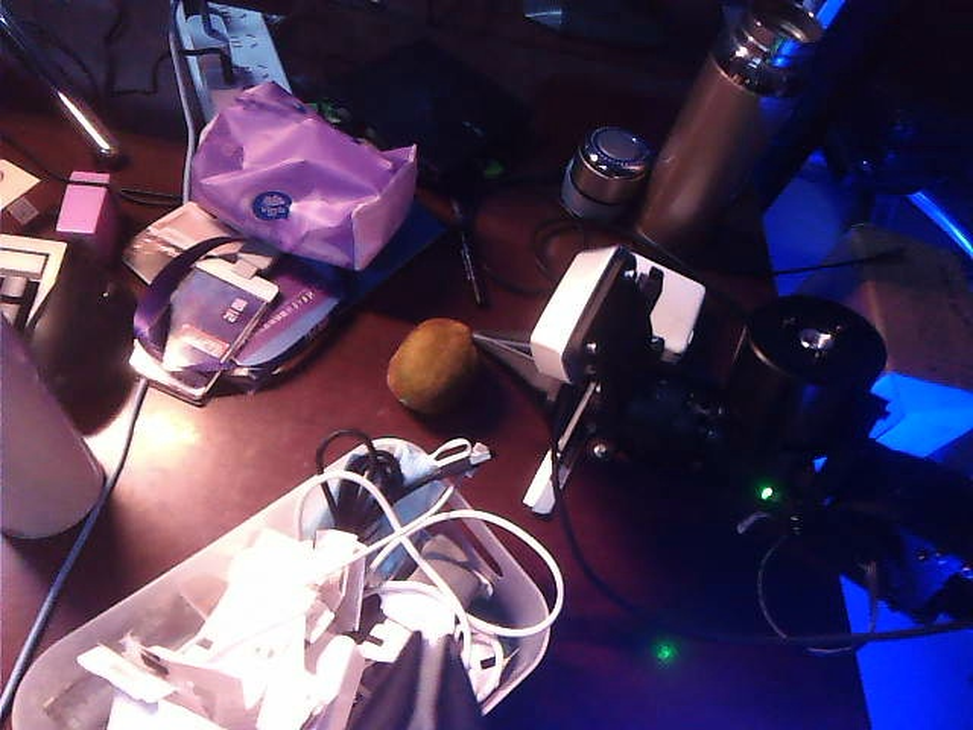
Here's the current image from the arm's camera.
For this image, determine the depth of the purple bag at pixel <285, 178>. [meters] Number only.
0.485

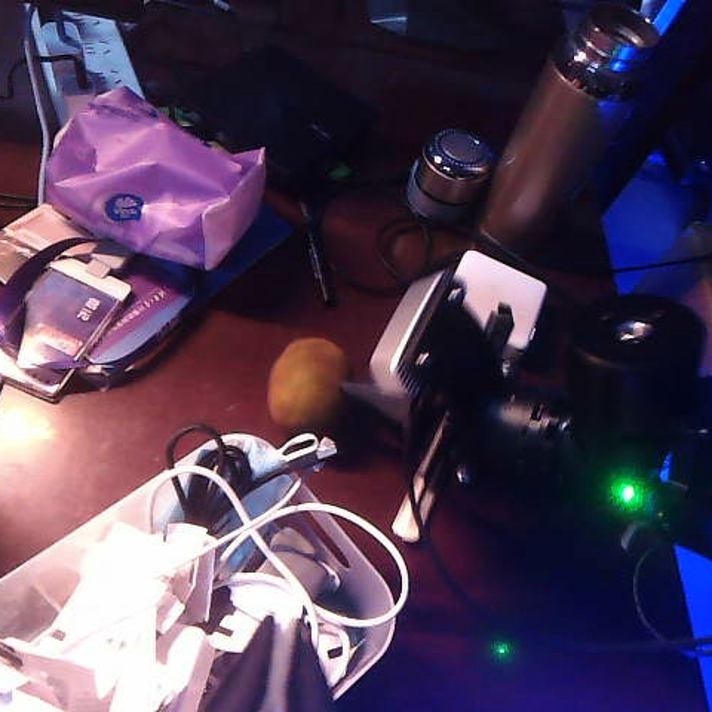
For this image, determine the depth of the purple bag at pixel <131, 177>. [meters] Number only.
0.485

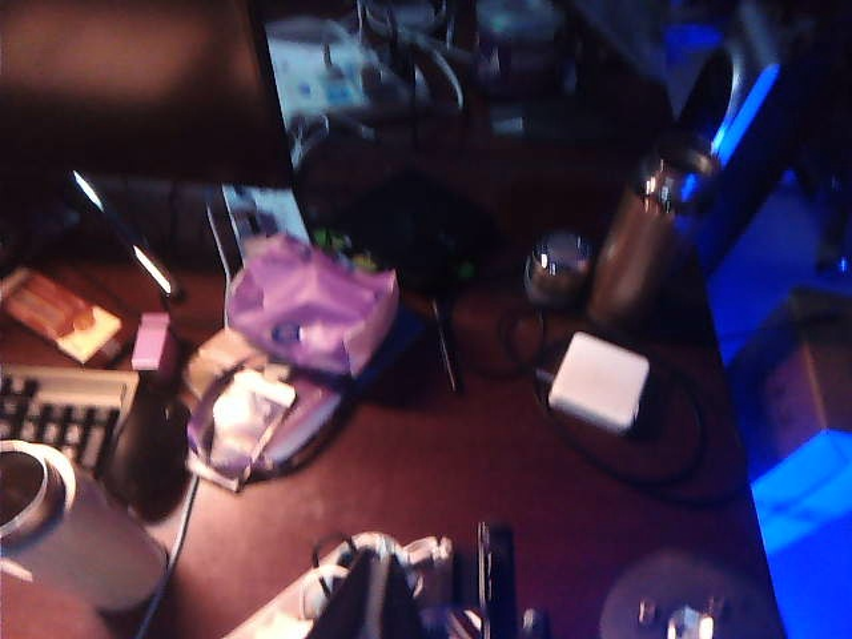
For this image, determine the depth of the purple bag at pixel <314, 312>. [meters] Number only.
0.545

